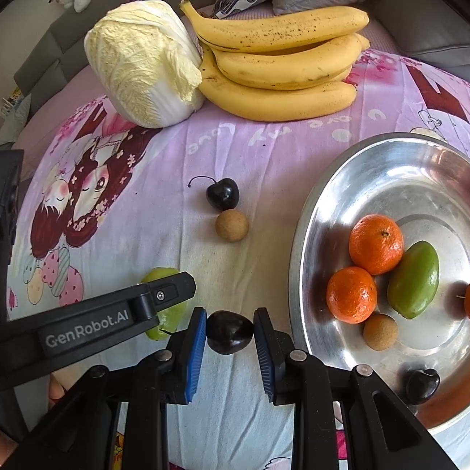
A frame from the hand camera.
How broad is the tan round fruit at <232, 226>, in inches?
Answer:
I'd put it at 1.0 inches.
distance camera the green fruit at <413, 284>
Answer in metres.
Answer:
Close to 0.103 metres.
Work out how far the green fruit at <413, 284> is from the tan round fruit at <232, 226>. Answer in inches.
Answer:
The distance is about 5.4 inches.
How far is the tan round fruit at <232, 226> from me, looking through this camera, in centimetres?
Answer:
Roughly 17.0 centimetres.
